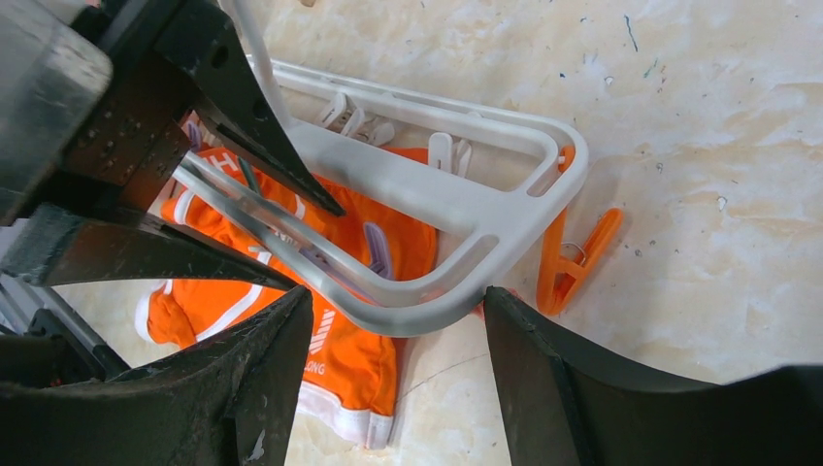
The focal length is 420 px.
(1) Suppose the underwear located at (189, 308) is moved to where the orange clothespin located at (564, 272) now sits. Which way does it go in the image, left or right?
Solution: right
(2) If I tell you to grab whichever is farther right in the image, which do you take, the underwear located at (189, 308) or the orange clothespin located at (564, 272)?
Solution: the orange clothespin
(3) Suppose we store range-from-camera for the underwear located at (189, 308) and the orange clothespin located at (564, 272). Which gets the maximum of the two ranges, the underwear located at (189, 308) or the orange clothespin located at (564, 272)?
Solution: the underwear
